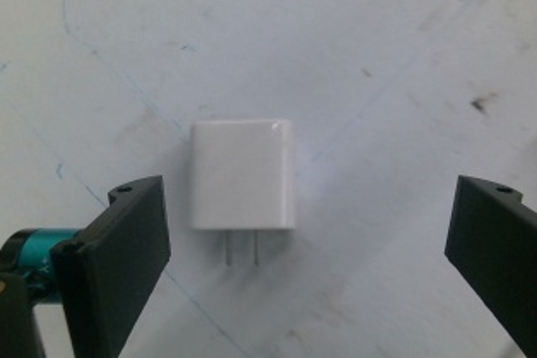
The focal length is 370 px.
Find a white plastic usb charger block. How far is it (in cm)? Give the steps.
Location: (243, 190)
Endpoints: (192, 191), (293, 191)
Size in the image = 293 - 192 = 101 px
Physical size ~ 4.3 cm
Depth = focal length * physical size / size in the image = 370 * 4.3 / 101 = 15.8 cm
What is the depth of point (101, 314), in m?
0.072
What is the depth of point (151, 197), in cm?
9.8
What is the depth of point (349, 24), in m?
0.197
